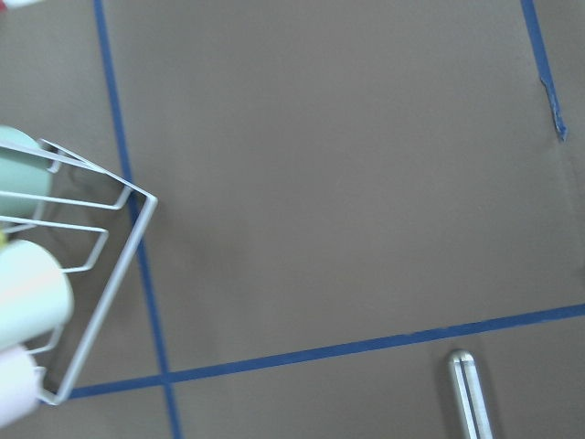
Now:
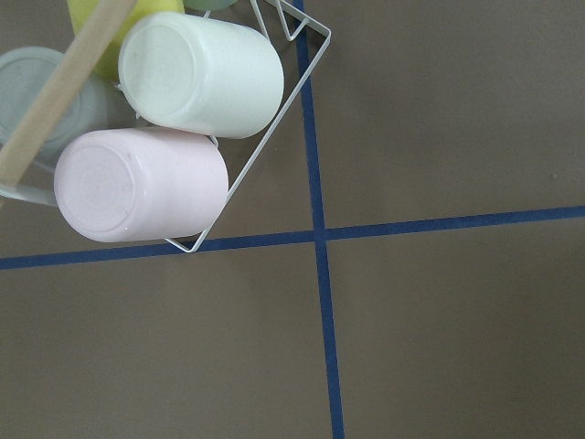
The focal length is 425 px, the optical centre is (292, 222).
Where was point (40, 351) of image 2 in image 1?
out of view
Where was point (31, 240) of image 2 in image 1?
out of view
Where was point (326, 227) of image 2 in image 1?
[172, 370]
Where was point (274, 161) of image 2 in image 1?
[121, 315]
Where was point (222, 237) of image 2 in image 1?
[85, 386]
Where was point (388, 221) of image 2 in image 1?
[225, 361]
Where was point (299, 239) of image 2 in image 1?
[149, 383]
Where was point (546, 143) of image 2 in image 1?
[362, 274]
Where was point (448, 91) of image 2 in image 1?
[266, 234]
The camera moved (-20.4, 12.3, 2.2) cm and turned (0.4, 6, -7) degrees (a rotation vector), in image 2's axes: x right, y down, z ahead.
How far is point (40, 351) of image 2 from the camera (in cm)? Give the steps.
Same point in image 1: out of view, so can't triangulate
Depth by eye ~ 37.1 cm
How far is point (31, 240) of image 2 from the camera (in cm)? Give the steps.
Same point in image 1: out of view, so can't triangulate
Depth by eye ~ 37.5 cm
